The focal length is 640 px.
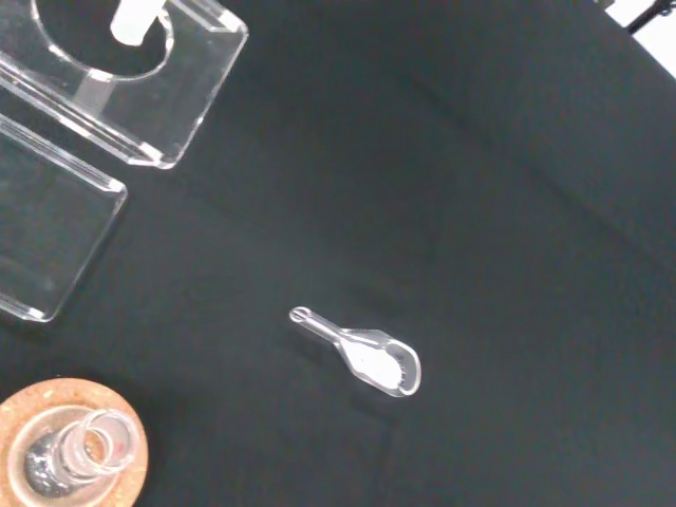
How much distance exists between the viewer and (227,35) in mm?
249

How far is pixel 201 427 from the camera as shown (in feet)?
1.242

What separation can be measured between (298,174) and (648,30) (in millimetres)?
855

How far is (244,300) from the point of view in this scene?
420 mm

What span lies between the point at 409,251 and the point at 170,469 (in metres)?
0.247

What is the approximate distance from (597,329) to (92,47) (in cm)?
49.6

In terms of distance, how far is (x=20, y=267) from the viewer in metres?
0.351

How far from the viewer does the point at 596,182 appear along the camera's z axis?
70.4 centimetres

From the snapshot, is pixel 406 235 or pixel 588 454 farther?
pixel 588 454

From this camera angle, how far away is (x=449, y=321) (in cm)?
51.7

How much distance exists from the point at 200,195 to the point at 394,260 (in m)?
0.162

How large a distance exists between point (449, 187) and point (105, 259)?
0.308 m

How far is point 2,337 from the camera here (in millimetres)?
336

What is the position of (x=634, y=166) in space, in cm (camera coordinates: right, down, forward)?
(34.3, -10.4, 76.1)

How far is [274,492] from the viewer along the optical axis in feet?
1.281

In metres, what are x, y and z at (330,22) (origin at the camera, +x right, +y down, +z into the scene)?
(-0.009, -0.198, 0.551)

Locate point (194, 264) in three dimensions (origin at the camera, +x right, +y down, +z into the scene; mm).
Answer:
(-93, 6, 409)

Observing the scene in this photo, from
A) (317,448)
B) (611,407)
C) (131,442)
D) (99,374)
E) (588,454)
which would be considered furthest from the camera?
(611,407)

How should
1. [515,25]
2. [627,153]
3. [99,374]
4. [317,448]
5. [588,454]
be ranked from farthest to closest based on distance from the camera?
[627,153] → [515,25] → [588,454] → [317,448] → [99,374]

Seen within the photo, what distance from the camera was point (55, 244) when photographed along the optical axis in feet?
1.195

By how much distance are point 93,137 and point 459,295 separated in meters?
0.376

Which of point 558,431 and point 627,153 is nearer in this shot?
point 558,431

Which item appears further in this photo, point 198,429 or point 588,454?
point 588,454
